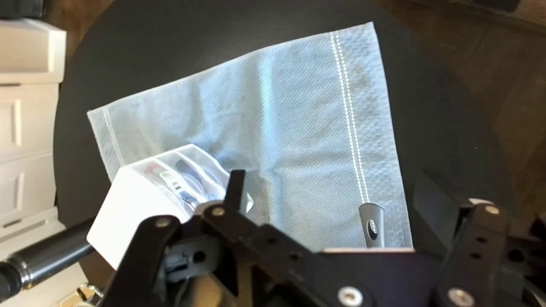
| the drawer at pixel x=177, y=188 depth value | 0.51 m |
| nearest to cam (the point at x=85, y=150|the point at x=3, y=269) | the point at x=3, y=269 |
| deeper of the point at x=98, y=118 and the point at x=315, y=57 | the point at x=98, y=118 |
